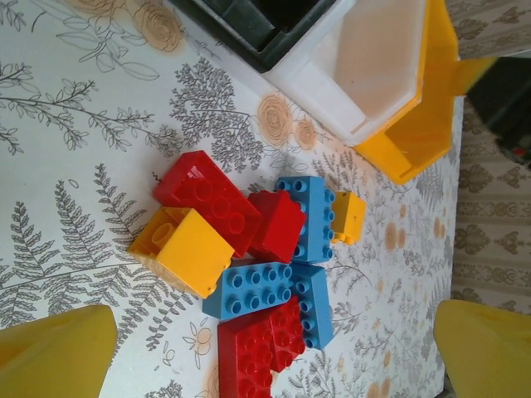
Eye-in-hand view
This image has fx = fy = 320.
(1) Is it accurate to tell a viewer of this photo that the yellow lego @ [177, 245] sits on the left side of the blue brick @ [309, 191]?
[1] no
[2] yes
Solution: [2] yes
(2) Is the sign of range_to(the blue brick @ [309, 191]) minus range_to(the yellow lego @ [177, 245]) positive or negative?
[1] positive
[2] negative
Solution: [1] positive
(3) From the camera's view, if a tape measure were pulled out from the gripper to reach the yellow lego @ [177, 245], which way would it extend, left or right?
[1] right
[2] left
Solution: [2] left
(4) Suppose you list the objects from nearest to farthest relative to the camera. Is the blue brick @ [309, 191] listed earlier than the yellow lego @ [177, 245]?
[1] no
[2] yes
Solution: [1] no
